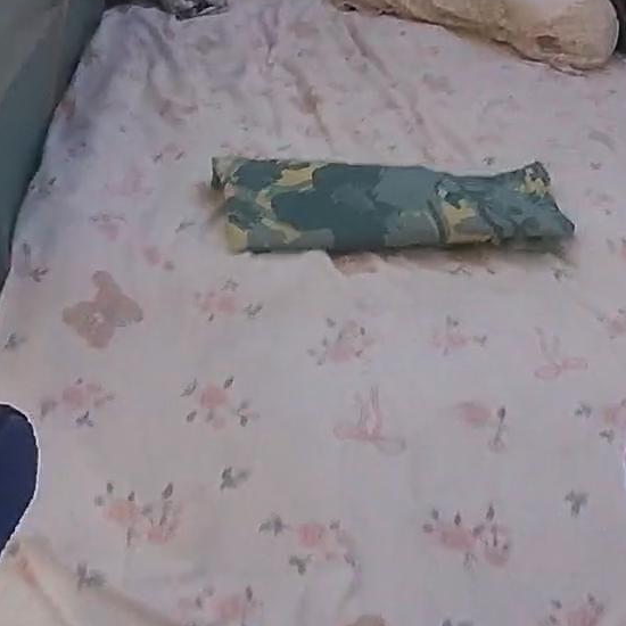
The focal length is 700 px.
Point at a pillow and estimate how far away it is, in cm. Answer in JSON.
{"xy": [278, 206], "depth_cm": 64.1}
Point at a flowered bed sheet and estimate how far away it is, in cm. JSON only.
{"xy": [335, 602], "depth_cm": 34.5}
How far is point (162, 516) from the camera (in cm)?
38.4
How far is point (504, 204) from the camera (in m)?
0.660
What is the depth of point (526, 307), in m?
0.587
